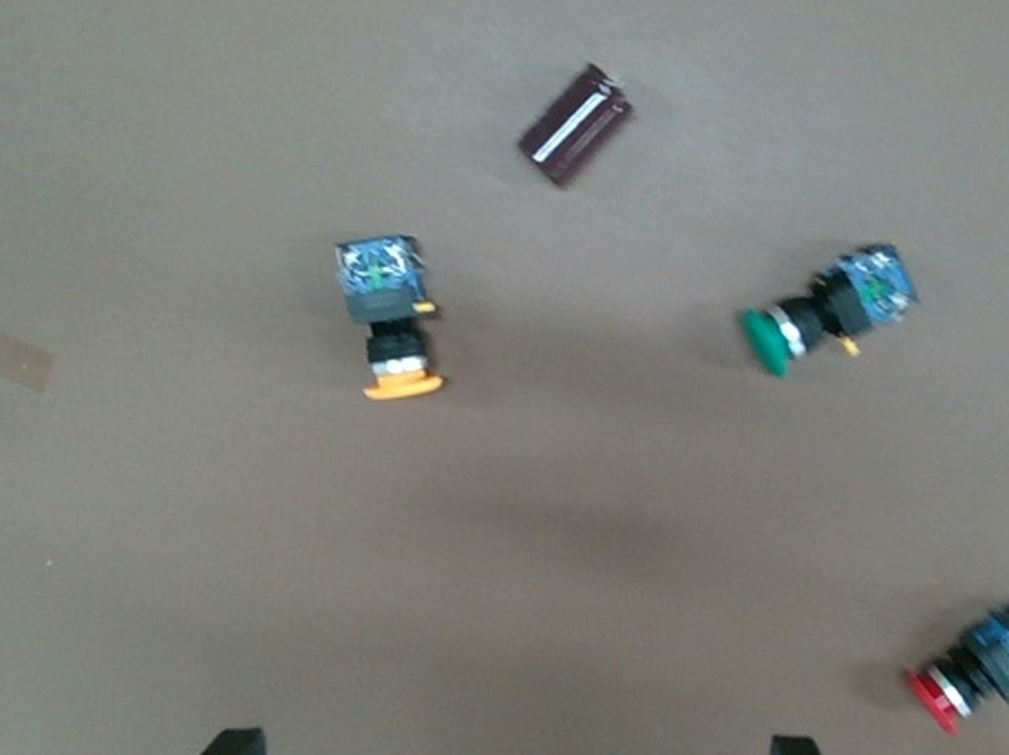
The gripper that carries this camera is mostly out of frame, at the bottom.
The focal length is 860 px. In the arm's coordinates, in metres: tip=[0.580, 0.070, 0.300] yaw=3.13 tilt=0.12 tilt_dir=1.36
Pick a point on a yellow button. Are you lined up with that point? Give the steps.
Yellow button: pixel (391, 316)
Going straight down, the gripper lands at: (568, 425)
Offset right in the image ≈ -0.084 m
Offset up in the image ≈ 0.061 m
Image right, in the arm's axes = (cos(yaw), sin(yaw)) = (cos(3.13), sin(3.13)) = (-1.000, 0.012)
Image up, in the arm's axes = (-sin(yaw), cos(yaw)) = (-0.012, -1.000)
Move = offset right × image right + offset up × image up = -0.084 × (-1.000, 0.012) + 0.061 × (-0.012, -1.000) = (0.083, -0.062) m
New position = tip + move = (0.580, 0.070) + (0.083, -0.062) = (0.663, 0.008) m
Distance to move = √(0.083² + (-0.062)²) = 0.104 m
Lined up (within 0.02 m)? 0.104 ≥ 0.02, so no
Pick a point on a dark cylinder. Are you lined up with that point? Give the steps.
Dark cylinder: pixel (577, 124)
Going straight down, the gripper lands at: (568, 425)
Offset right in the image ≈ 0.007 m
Offset up in the image ≈ 0.149 m
Image right, in the arm's axes = (cos(yaw), sin(yaw)) = (cos(3.13), sin(3.13)) = (-1.000, 0.012)
Image up, in the arm's axes = (-sin(yaw), cos(yaw)) = (-0.012, -1.000)
Move = offset right × image right + offset up × image up = 0.007 × (-1.000, 0.012) + 0.149 × (-0.012, -1.000) = (-0.009, -0.149) m
New position = tip + move = (0.580, 0.070) + (-0.009, -0.149) = (0.571, -0.079) m
Distance to move = √((-0.009)² + (-0.149)²) = 0.149 m
Lined up (within 0.02 m)? 0.149 ≥ 0.02, so no
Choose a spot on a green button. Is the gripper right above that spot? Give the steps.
Green button: pixel (824, 312)
Going straight down, the gripper lands at: (568, 425)
Offset right in the image ≈ 0.127 m
Offset up in the image ≈ 0.061 m
Image right, in the arm's axes = (cos(yaw), sin(yaw)) = (cos(3.13), sin(3.13)) = (-1.000, 0.012)
Image up, in the arm's axes = (-sin(yaw), cos(yaw)) = (-0.012, -1.000)
Move = offset right × image right + offset up × image up = 0.127 × (-1.000, 0.012) + 0.061 × (-0.012, -1.000) = (-0.128, -0.059) m
New position = tip + move = (0.580, 0.070) + (-0.128, -0.059) = (0.452, 0.011) m
Distance to move = √((-0.128)² + (-0.059)²) = 0.141 m
Lined up (within 0.02 m)? 0.141 ≥ 0.02, so no
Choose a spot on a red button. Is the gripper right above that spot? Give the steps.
Red button: pixel (988, 665)
Going straight down, the gripper lands at: (568, 425)
Offset right in the image ≈ 0.228 m
Offset up in the image ≈ -0.129 m
Image right, in the arm's axes = (cos(yaw), sin(yaw)) = (cos(3.13), sin(3.13)) = (-1.000, 0.012)
Image up, in the arm's axes = (-sin(yaw), cos(yaw)) = (-0.012, -1.000)
Move = offset right × image right + offset up × image up = 0.228 × (-1.000, 0.012) + (-0.129) × (-0.012, -1.000) = (-0.226, 0.132) m
New position = tip + move = (0.580, 0.070) + (-0.226, 0.132) = (0.354, 0.202) m
Distance to move = √((-0.226)² + 0.132²) = 0.262 m
Lined up (within 0.02 m)? 0.262 ≥ 0.02, so no
